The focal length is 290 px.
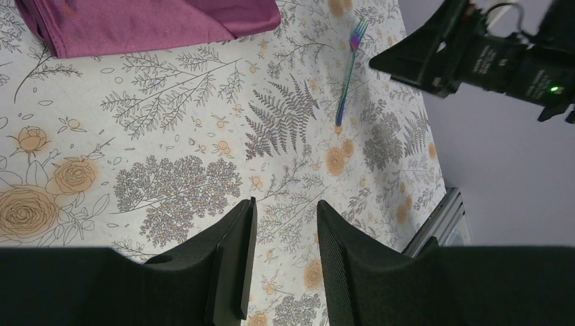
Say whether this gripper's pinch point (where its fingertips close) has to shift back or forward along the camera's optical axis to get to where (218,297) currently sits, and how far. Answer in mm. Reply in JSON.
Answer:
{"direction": "back", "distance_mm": 76}

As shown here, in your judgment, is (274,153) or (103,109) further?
(274,153)

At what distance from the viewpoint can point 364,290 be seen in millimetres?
54

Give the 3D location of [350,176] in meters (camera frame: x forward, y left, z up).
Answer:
(0.480, -0.101, -0.018)

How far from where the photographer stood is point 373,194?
20.46 inches

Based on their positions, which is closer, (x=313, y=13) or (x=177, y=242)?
(x=177, y=242)

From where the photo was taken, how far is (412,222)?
610 mm

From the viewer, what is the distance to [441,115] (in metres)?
0.738

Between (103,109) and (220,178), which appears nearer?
(103,109)

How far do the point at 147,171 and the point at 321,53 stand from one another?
1.034ft

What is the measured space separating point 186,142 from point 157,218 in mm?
80

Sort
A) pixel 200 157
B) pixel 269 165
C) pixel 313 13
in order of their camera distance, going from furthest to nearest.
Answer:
pixel 313 13, pixel 269 165, pixel 200 157

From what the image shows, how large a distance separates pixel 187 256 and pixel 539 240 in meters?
0.928

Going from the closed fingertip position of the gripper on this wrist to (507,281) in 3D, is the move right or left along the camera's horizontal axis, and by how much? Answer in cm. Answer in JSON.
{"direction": "right", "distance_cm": 2.6}

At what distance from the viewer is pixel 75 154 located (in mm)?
240

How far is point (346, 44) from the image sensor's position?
503 mm

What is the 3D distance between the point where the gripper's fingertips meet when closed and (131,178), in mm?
184

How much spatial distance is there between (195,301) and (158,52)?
29.6 cm

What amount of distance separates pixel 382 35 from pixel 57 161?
0.575 meters

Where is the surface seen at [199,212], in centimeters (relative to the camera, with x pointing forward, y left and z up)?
(30.6, 9.4, -4.9)

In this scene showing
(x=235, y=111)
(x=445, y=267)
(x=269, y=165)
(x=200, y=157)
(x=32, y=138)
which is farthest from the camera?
(x=269, y=165)

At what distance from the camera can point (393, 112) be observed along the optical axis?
591mm

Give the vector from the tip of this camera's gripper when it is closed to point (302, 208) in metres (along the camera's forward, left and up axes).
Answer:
(0.254, -0.020, -0.039)

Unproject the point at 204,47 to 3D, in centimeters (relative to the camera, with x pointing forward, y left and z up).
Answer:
(32.5, 9.5, 13.3)

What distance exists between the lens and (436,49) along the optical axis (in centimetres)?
32.9

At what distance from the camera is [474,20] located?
1.060 ft

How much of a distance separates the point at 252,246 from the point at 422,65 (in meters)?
0.313
